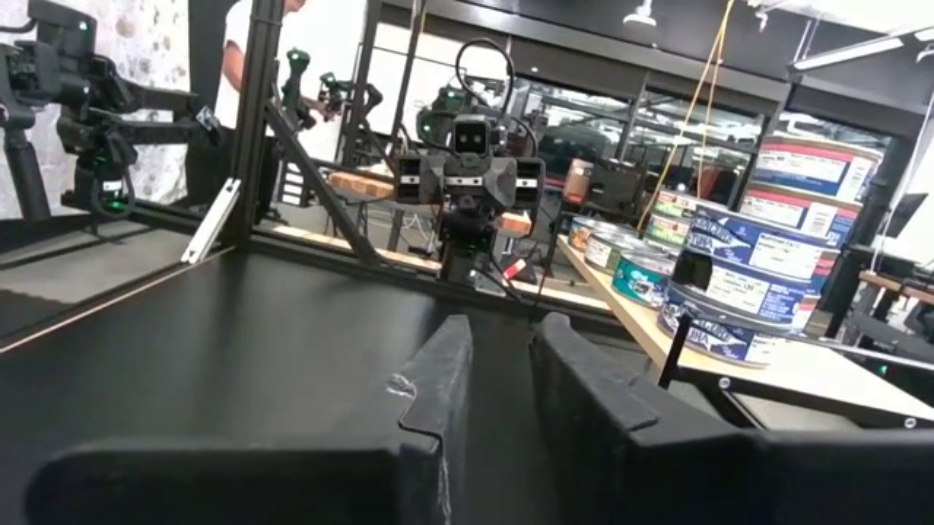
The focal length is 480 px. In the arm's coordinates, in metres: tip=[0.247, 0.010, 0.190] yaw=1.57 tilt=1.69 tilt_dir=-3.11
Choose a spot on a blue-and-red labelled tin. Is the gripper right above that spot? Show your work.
Blue-and-red labelled tin: pixel (815, 213)
Going straight down, the gripper lands: below the image
Error right in the image ≈ 0.260 m
Error up in the image ≈ 0.269 m
Image right, in the arm's axes = (cos(yaw), sin(yaw)) = (cos(1.57), sin(1.57)) = (0.001, 1.000)
Image up, in the arm's axes = (-sin(yaw), cos(yaw)) = (-1.000, 0.001)
Move = error right × image right + error up × image up = 0.260 × (0.001, 1.000) + 0.269 × (-1.000, 0.001) = (-0.269, 0.260) m
New position = tip + move = (0.247, 0.010) + (-0.269, 0.260) = (-0.022, 0.270) m
Distance to move = √((-0.269)² + 0.260²) = 0.374 m
Lined up (within 0.02 m)? 0.374 ≥ 0.02, so no
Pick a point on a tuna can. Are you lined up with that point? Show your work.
Tuna can: pixel (731, 343)
Going straight down, the gripper lands: below the image
Error right in the image ≈ 0.183 m
Error up in the image ≈ 0.192 m
Image right, in the arm's axes = (cos(yaw), sin(yaw)) = (cos(1.57), sin(1.57)) = (0.001, 1.000)
Image up, in the arm's axes = (-sin(yaw), cos(yaw)) = (-1.000, 0.001)
Move = error right × image right + error up × image up = 0.183 × (0.001, 1.000) + 0.192 × (-1.000, 0.001) = (-0.192, 0.183) m
New position = tip + move = (0.247, 0.010) + (-0.192, 0.183) = (0.055, 0.193) m
Distance to move = √((-0.192)² + 0.183²) = 0.265 m
Lined up (within 0.02 m)? 0.265 ≥ 0.02, so no
